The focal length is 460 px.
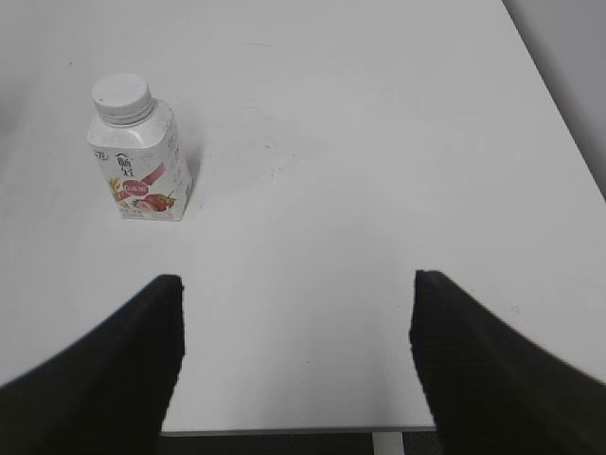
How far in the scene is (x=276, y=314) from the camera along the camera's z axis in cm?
36.5

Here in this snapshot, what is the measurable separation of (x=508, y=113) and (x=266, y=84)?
0.886ft

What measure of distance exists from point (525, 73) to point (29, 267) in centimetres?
55.6

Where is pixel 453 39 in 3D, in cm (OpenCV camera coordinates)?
(18.7, -21.6, 59.2)

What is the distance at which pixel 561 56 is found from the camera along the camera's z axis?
573 millimetres

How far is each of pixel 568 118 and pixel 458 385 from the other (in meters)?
0.557

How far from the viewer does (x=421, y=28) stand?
1.983 feet

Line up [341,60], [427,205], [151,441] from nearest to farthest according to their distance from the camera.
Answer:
[151,441] → [427,205] → [341,60]

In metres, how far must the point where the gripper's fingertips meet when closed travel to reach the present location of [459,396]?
0.044

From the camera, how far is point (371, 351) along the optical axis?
349 millimetres

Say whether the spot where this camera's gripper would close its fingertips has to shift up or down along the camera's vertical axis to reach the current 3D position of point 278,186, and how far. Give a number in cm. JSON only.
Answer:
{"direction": "up", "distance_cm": 4.9}

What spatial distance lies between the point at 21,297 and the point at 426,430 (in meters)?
0.322

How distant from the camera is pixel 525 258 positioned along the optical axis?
15.75 inches

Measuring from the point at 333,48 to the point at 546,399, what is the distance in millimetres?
556

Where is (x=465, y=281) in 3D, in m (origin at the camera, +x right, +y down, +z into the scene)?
(0.132, 0.058, 0.386)

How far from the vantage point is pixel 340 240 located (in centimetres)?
40.8

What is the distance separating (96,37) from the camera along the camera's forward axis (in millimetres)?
579

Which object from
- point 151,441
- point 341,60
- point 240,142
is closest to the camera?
point 151,441

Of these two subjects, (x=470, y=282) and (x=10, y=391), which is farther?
(x=470, y=282)

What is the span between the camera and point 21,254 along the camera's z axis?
39.3cm

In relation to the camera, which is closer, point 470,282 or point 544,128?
point 470,282

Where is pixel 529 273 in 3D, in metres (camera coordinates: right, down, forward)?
(0.188, 0.053, 0.392)

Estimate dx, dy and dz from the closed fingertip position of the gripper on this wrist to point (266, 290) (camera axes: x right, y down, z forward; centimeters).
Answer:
(-3.0, 4.0, 25.6)

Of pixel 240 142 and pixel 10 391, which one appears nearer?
pixel 10 391

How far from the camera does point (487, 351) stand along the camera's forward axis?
82 millimetres

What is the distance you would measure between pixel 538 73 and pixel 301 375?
45.2 cm

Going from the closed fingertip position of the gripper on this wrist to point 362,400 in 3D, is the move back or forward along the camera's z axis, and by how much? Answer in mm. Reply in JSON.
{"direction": "forward", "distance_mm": 206}
